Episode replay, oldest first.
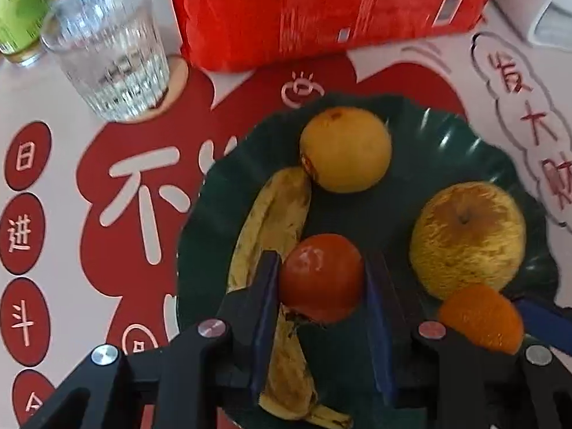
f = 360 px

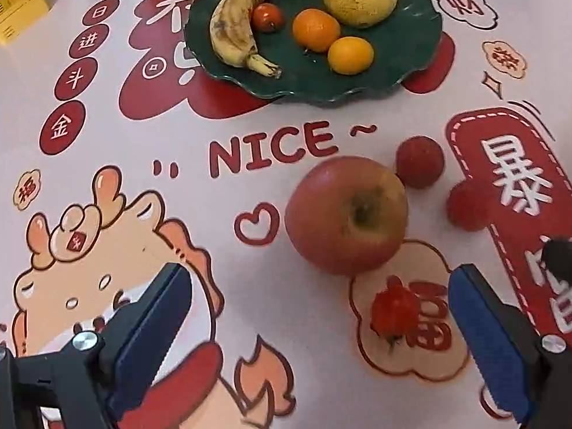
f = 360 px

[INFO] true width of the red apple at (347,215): 5.9 cm.
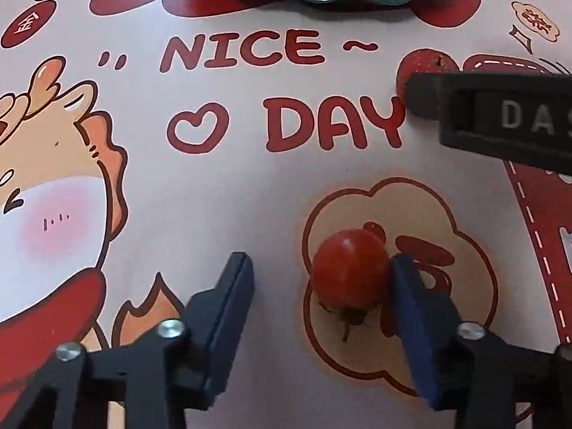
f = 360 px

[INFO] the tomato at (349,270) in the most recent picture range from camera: 10.8 cm.
